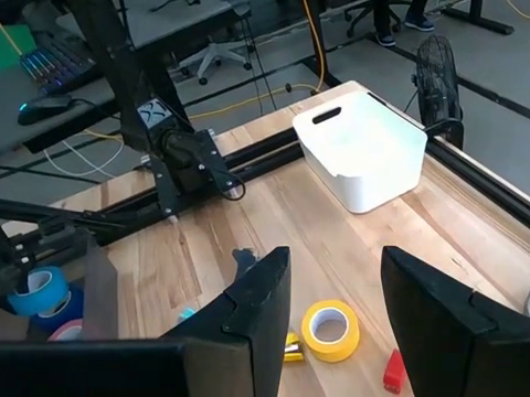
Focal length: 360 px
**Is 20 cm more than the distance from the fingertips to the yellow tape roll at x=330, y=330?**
no

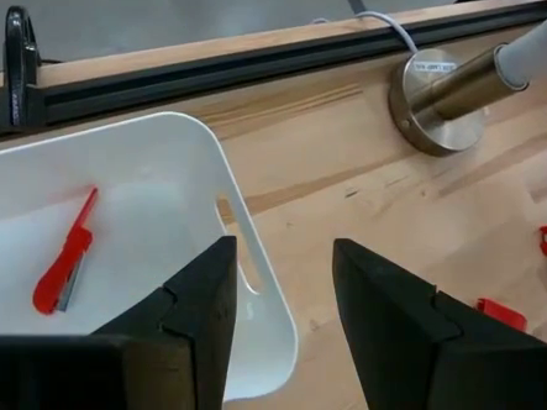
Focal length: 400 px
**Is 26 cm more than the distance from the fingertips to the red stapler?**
yes

